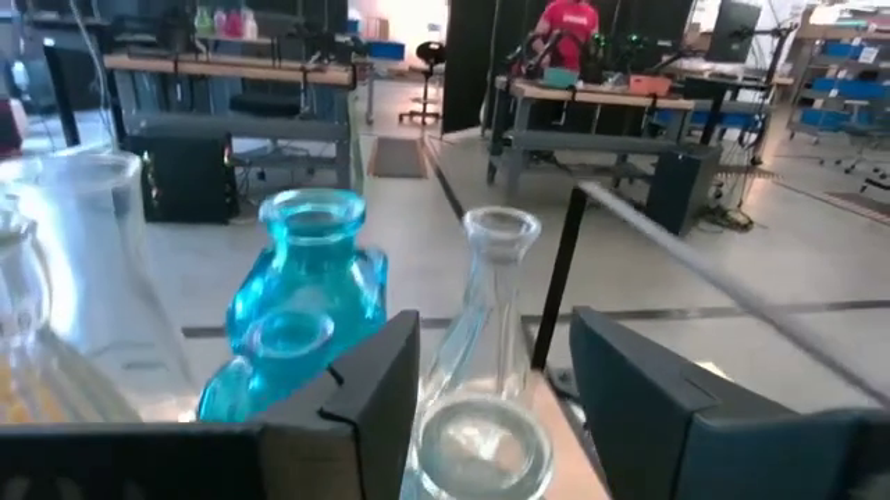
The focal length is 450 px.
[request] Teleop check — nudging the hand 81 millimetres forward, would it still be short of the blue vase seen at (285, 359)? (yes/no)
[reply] No
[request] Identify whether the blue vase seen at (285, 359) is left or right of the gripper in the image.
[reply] Left
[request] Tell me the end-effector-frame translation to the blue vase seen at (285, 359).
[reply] 67 millimetres left, 32 millimetres down and 34 millimetres forward
